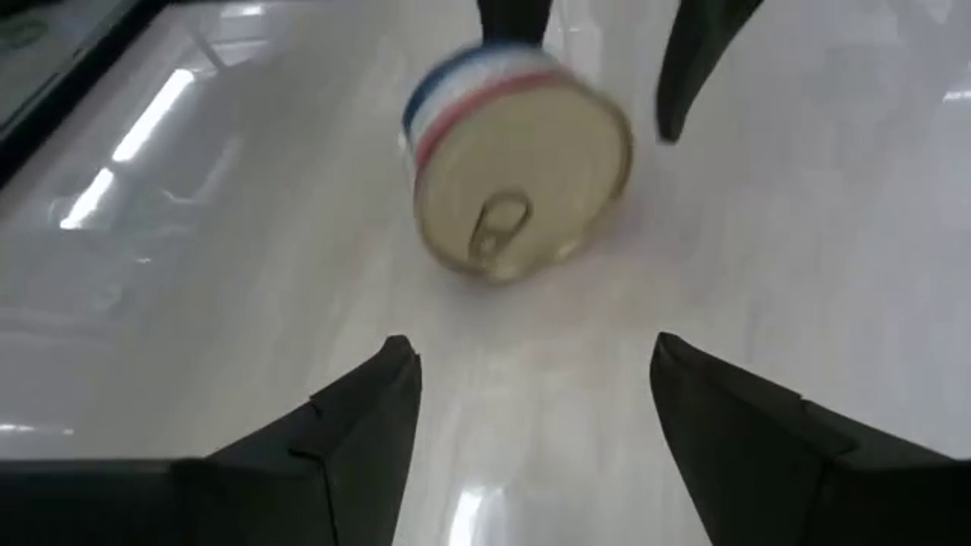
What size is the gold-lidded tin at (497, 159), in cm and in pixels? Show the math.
Actual size ≈ 9.4 cm
Opposite edges: (413, 96), (593, 231)
Size in pixels = sqrt((593 - 413)^2 + (231 - 96)^2) = 225 px
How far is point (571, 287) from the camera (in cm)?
21.2
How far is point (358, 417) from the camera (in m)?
0.069
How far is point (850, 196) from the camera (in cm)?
21.0
